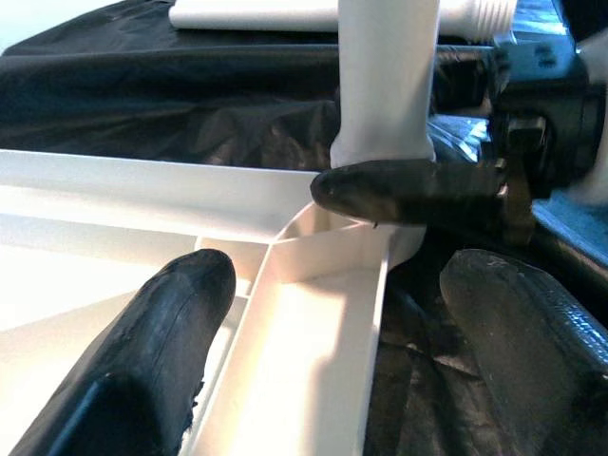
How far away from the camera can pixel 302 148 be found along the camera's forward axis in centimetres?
25.2

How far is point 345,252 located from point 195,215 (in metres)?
0.093

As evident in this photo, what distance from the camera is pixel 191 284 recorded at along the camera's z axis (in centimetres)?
7.5

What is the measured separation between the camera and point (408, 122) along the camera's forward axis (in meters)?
0.153

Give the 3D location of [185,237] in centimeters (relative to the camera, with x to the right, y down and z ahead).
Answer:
(-5.9, 0.4, 17.7)

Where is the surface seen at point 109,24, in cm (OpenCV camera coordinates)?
(-27.4, -27.7, 50.2)

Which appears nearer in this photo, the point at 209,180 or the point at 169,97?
the point at 209,180

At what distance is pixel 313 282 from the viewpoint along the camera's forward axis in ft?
0.588

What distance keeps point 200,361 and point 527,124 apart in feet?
0.412

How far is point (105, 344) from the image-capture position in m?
0.060

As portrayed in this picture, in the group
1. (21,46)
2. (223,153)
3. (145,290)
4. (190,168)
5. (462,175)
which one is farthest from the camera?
(21,46)

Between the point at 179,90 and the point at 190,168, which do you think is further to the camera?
the point at 179,90

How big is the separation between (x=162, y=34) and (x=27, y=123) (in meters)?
0.210

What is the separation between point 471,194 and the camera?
0.137 meters

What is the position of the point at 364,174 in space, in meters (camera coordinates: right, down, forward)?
(0.020, -0.022, 0.149)

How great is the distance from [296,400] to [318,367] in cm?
1.5

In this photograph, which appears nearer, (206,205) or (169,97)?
(206,205)

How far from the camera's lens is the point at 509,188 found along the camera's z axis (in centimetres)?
13.4

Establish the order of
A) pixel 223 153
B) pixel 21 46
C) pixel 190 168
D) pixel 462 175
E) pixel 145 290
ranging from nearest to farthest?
pixel 145 290
pixel 462 175
pixel 190 168
pixel 223 153
pixel 21 46

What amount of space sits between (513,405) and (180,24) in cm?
50.3

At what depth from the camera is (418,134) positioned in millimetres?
158

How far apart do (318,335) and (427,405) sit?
0.165 ft

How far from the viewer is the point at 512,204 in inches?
5.25
